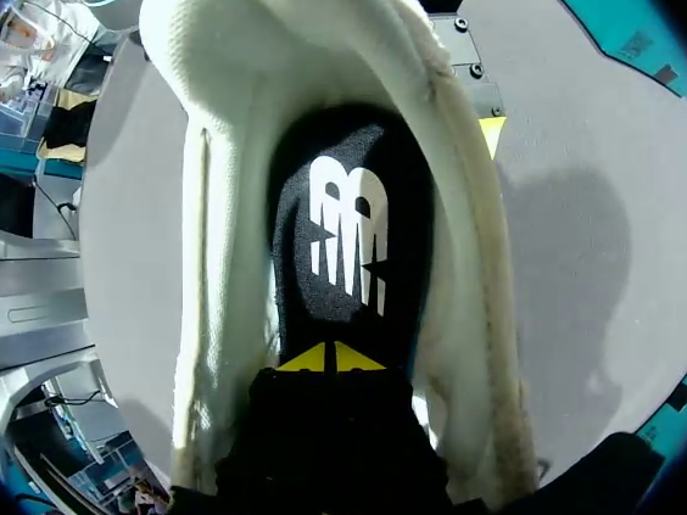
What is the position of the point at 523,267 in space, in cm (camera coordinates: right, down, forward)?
(9.7, 0.6, 11.5)

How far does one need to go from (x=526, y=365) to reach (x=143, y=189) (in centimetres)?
31.0

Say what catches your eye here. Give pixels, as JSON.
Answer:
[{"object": "black insole", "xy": [345, 212]}]

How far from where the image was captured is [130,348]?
7.07 inches

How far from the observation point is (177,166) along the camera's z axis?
15.7 centimetres

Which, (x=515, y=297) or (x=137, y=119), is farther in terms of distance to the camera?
(x=137, y=119)

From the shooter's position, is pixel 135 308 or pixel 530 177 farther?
pixel 135 308

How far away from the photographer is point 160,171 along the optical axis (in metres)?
0.161

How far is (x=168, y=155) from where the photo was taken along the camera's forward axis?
6.25 inches

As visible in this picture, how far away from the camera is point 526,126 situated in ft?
0.358

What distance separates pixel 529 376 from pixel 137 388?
1.139 ft

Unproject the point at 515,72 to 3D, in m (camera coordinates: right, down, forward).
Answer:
(0.114, -0.118, 0.106)

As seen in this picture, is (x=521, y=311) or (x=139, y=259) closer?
(x=521, y=311)

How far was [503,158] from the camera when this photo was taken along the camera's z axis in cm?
11.5

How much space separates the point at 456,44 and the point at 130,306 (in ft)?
0.948

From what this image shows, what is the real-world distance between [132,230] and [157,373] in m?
0.131

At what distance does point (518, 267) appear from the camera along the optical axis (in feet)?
0.381

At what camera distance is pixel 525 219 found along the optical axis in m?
0.114
